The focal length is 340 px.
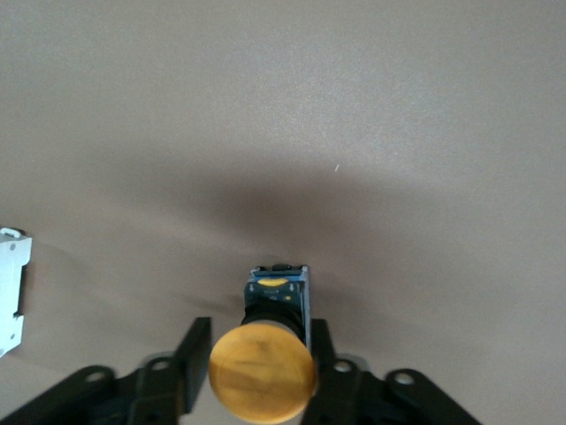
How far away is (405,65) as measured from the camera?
168 mm

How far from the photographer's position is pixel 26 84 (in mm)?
185

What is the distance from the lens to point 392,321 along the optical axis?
7.51 inches

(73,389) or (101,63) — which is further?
(101,63)

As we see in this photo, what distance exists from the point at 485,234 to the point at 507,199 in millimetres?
21

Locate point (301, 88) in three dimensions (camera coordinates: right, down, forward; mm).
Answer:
(8, -64, 174)

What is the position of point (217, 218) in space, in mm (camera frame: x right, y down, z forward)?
(-38, 2, 189)

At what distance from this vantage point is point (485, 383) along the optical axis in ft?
0.632

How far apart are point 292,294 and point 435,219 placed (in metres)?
0.088

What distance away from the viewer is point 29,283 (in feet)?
0.674

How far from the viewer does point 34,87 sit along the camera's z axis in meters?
0.185

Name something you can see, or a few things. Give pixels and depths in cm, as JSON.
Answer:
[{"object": "orange-yellow cap", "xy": [263, 373], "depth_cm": 11.5}]

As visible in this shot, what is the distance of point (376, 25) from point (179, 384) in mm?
175

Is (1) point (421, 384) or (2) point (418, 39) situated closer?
(1) point (421, 384)

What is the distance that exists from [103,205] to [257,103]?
105 mm

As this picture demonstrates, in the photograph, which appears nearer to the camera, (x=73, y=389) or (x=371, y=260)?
(x=73, y=389)

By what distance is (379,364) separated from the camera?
196 millimetres

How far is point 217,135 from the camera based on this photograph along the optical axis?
18.1cm
